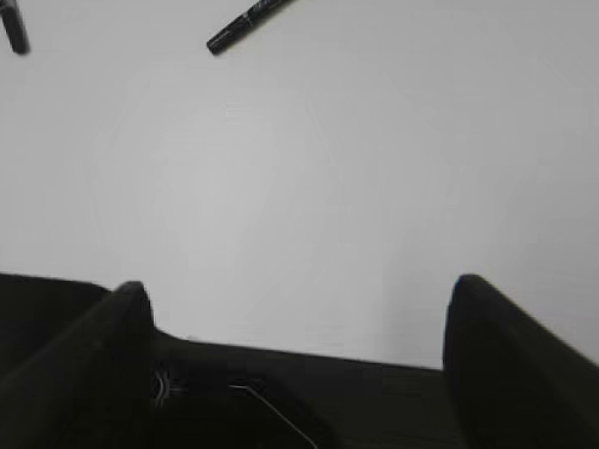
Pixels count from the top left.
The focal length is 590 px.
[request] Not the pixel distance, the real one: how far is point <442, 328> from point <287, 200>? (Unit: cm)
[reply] The 3D distance between point <442, 328> and point <287, 200> comes to 10.4 cm.
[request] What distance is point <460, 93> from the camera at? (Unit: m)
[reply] From the lens, point <460, 93> is about 0.322 m away.
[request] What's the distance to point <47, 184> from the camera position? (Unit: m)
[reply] From the lens, point <47, 184> is about 0.337 m away.
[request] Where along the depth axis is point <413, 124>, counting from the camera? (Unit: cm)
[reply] The estimated depth of point <413, 124> from the camera is 32.2 cm.
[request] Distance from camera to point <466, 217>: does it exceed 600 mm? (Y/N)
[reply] N.
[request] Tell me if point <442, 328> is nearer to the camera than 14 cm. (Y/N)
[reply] N.
